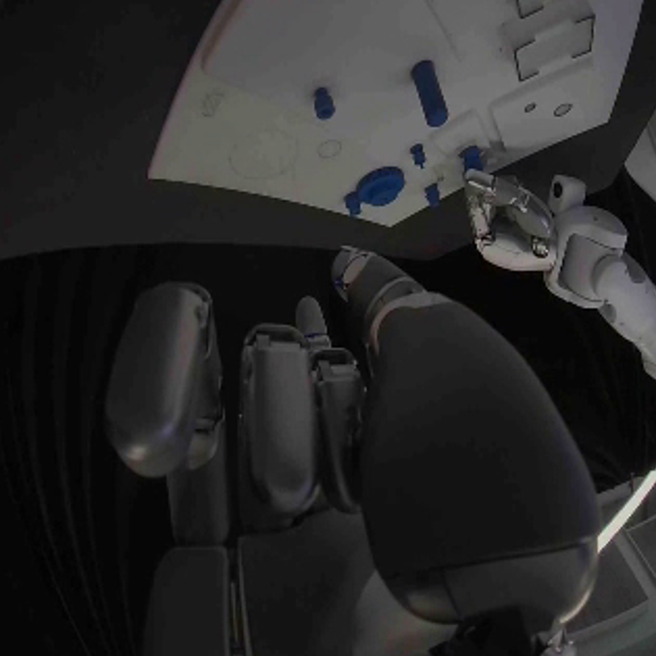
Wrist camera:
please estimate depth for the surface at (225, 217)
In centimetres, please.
32.6
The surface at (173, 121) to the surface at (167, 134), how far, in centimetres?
1.2
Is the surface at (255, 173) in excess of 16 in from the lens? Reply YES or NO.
NO
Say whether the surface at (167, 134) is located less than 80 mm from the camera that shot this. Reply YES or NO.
NO
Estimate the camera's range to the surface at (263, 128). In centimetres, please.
20.8
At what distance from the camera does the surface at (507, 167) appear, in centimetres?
34.4
